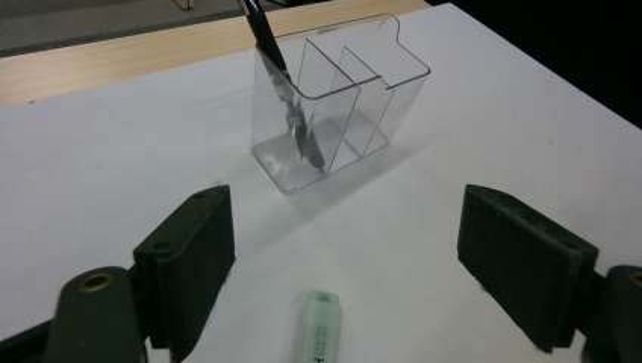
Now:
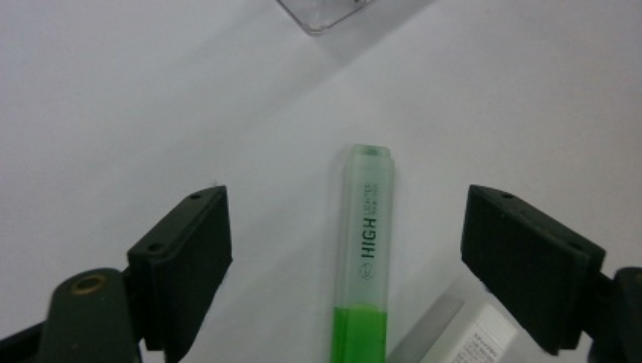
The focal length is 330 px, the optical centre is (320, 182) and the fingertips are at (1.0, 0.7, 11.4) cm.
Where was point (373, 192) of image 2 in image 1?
[323, 334]
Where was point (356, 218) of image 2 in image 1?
[307, 357]
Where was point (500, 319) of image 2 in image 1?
out of view
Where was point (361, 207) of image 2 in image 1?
[312, 347]
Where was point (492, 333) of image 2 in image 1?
out of view
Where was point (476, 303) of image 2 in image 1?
out of view
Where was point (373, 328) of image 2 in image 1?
out of view
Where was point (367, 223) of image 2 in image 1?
[316, 362]
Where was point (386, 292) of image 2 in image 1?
out of view
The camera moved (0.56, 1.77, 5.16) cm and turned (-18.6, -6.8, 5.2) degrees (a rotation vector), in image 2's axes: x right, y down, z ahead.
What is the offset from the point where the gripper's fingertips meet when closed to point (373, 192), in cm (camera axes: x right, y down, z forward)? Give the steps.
In image 1: (323, 334)
Lens distortion: small
With the camera's turn undone = (323, 334) rotated by (18.6, 6.8, -5.2) degrees = (369, 216)
Shift in y = 216 − 192 = 24 px
Pixels from centre = 216 − 182 = 34 px
Depth = (focal length × move down − pixels from centre × move ahead) / shift = (330 × 1.77 − 34 × 5.16) / 24 = (584.1 − 175.44) / 24 = 408.66 / 24 = 17.0 cm
Right of the camera = (x − centre x) × depth / focal length = (373 − 320) × 17.0 / 330 = 2.7 cm
Down from the camera = (y − centre y) × depth / focal length = (192 − 182) × 17.0 / 330 = 0.5 cm
From the fingertips = (right, down, depth) − fingertips = (2.7, 0.5, 17.0) − (1.0, 0.7, 11.4) = (1.7, -0.2, 5.6) cm
If I closed now, would that point be between the fingertips? no
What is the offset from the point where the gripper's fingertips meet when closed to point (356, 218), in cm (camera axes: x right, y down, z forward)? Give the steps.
In image 1: (307, 357)
Lens distortion: small, but the shift is too small to rely on once the turn is undone
Depth by eye ≈ 15.8 cm
Right of the camera = (x − centre x) × depth / focal length = (356 − 320) × 15.8 / 330 = 1.7 cm
Down from the camera = (y − centre y) × depth / focal length = (218 − 182) × 15.8 / 330 = 1.7 cm
From the fingertips = (right, down, depth) − fingertips = (1.7, 1.7, 15.8) − (1.0, 0.7, 11.4) = (0.7, 1.0, 4.4) cm
If I closed now, would that point be between the fingertips? no
